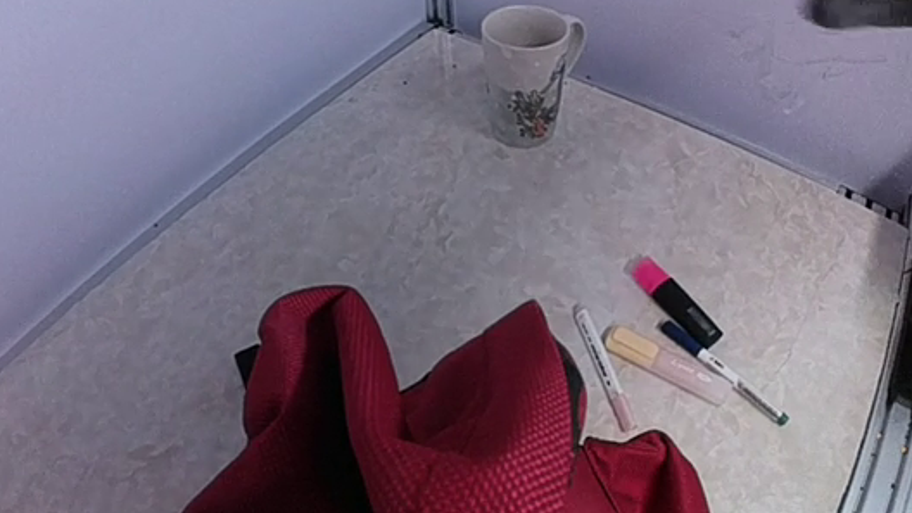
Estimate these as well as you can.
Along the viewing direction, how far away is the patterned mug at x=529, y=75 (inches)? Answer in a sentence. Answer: From the viewpoint of this photo, the patterned mug at x=529, y=75 is 24.0 in away.
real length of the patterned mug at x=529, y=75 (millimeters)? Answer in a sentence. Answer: The physical length of the patterned mug at x=529, y=75 comes to roughly 158 mm.
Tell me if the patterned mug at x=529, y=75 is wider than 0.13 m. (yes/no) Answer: No
